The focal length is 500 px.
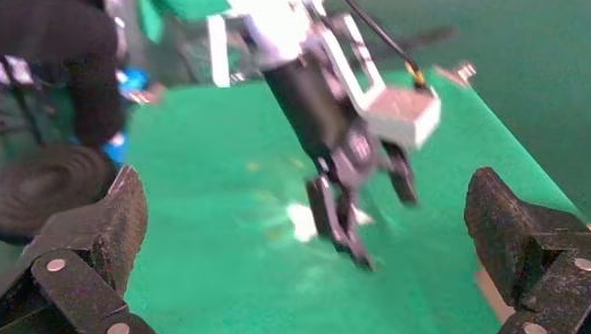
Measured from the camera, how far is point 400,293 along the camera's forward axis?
0.56 m

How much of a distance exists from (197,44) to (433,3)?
1.29 m

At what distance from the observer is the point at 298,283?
0.57 metres

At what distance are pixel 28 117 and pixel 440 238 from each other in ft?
5.26

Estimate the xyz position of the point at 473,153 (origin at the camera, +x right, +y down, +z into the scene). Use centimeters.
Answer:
(26.4, -2.0, 75.0)

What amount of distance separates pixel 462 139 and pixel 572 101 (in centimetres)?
150.0

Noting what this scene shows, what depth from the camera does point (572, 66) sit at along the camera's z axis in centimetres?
221.0

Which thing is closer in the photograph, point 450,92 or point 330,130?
point 330,130

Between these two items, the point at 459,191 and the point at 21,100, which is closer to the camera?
the point at 459,191

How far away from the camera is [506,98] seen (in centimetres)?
201.9

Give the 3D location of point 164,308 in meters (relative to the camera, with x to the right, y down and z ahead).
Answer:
(-0.143, 0.154, 0.538)

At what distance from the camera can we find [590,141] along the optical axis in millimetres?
1816

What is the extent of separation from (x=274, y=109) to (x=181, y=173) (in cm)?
21.2

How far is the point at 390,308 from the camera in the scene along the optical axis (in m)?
0.55

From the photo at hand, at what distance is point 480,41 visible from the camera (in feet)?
7.79

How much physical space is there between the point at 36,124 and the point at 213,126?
132.7 cm

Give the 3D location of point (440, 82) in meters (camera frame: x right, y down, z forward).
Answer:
(0.262, -0.154, 0.908)

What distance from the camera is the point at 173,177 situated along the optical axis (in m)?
0.70

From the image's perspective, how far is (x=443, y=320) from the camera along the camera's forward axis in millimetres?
536

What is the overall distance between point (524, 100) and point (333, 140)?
1.78 meters

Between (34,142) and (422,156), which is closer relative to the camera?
(422,156)

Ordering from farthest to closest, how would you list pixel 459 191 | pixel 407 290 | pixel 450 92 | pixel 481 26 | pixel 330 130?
pixel 481 26
pixel 450 92
pixel 459 191
pixel 407 290
pixel 330 130

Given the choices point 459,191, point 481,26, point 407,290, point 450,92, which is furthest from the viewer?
point 481,26
